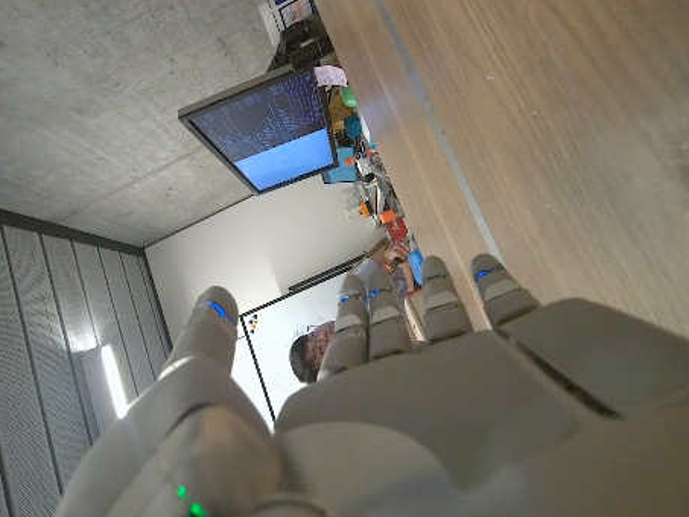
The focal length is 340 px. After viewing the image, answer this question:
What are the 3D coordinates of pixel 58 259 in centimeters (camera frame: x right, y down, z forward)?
(-154.1, 0.2, 163.0)

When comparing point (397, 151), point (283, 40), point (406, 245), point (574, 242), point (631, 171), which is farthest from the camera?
point (406, 245)

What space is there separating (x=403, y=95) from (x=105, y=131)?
145.7 cm

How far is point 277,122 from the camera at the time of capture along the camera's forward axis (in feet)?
3.224

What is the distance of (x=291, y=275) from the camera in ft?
8.059

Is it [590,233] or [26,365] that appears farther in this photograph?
[26,365]

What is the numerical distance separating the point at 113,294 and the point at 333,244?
1502 millimetres

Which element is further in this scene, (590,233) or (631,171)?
(590,233)

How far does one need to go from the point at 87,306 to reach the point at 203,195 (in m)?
0.917

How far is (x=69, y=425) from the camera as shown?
1346 mm

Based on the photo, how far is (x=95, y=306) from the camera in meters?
1.759

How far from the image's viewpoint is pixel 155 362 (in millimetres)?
2082

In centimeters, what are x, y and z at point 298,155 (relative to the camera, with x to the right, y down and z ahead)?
(-17.5, -34.4, 124.0)

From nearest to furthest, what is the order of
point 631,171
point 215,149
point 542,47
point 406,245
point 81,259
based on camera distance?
point 631,171 → point 542,47 → point 215,149 → point 406,245 → point 81,259

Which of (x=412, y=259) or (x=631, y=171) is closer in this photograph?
(x=631, y=171)

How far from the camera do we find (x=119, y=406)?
1526mm

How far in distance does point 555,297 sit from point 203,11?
1298 mm

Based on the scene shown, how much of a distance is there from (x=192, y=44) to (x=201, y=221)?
57.83 inches

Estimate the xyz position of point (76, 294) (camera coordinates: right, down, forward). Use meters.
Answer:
(-1.468, 0.179, 1.664)

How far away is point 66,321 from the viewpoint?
1.536 metres

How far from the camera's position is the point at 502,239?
296 mm

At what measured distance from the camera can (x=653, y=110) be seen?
0.477ft

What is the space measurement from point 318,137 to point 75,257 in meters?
1.609
